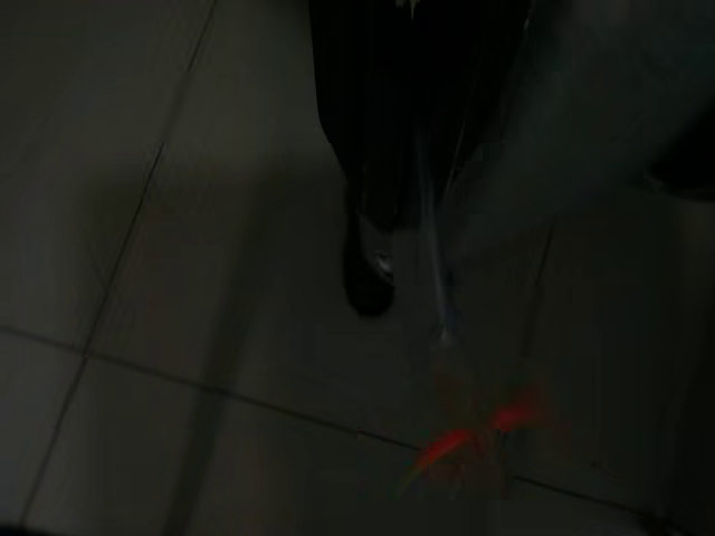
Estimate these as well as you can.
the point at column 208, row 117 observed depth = 69 centimeters
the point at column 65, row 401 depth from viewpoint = 65 centimeters
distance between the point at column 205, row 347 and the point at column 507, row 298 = 43 centimeters
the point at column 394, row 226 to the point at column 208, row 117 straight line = 68 centimeters
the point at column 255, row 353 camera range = 63 centimeters
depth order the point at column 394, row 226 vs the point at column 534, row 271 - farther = the point at column 534, row 271
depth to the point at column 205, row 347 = 64 centimeters
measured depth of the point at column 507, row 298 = 63 centimeters
